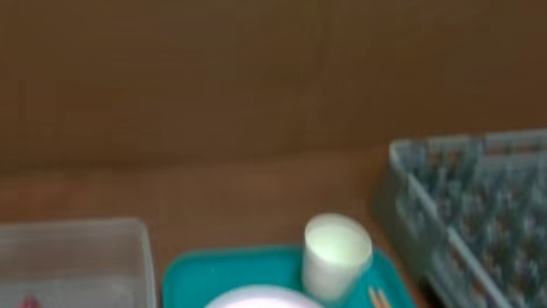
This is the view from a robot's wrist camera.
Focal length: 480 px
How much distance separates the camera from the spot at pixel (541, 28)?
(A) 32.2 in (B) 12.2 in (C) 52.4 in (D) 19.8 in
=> A
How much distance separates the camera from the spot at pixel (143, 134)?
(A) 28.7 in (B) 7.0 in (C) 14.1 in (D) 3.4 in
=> A
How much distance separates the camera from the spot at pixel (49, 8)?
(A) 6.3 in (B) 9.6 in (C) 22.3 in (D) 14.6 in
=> C
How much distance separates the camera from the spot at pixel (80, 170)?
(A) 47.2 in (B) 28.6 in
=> B
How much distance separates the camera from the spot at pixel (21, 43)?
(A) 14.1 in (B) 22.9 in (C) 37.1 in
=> B
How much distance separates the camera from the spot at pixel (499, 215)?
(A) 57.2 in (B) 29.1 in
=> B
